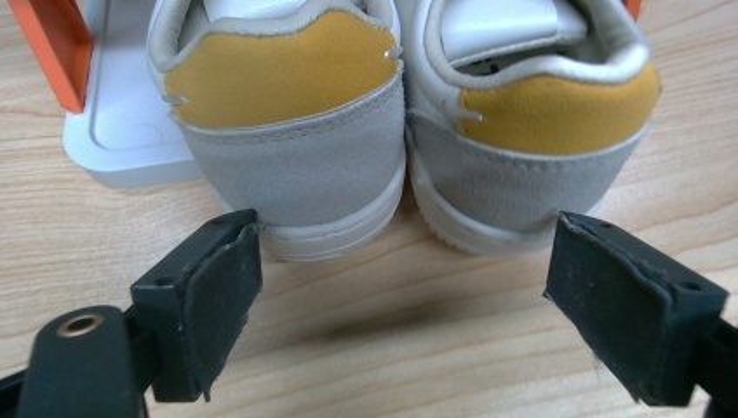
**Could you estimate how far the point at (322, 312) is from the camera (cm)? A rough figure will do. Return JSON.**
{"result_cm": 13}

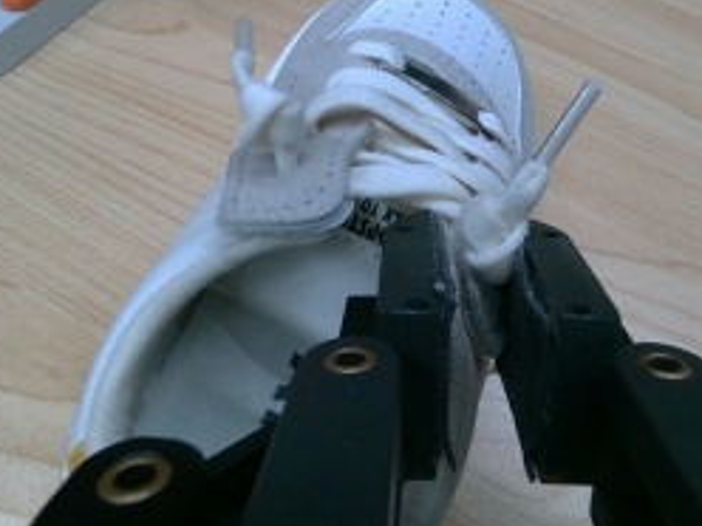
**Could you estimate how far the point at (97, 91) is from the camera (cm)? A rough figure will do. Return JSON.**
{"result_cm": 19}

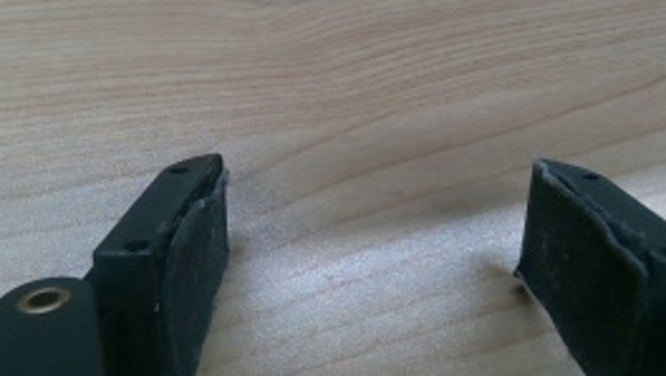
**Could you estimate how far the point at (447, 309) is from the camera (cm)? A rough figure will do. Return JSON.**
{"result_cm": 11}

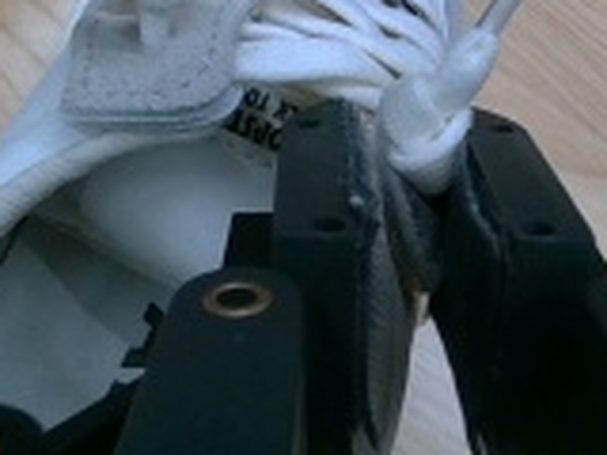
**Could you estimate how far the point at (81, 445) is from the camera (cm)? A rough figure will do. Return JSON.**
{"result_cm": 7}

